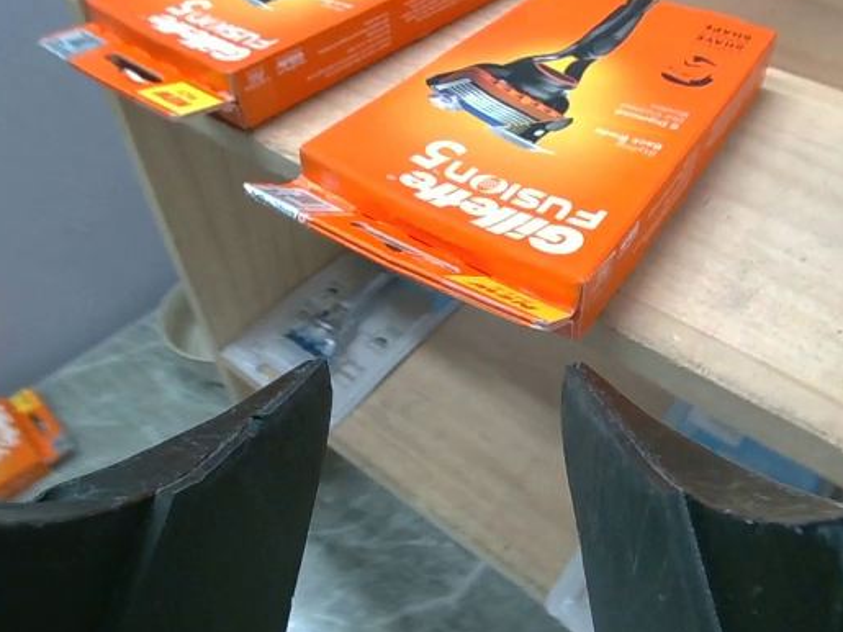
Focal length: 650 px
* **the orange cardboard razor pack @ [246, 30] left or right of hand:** left
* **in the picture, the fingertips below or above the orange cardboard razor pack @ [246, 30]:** below
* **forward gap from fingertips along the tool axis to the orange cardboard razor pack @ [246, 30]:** 16 centimeters
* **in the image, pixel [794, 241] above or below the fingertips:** above
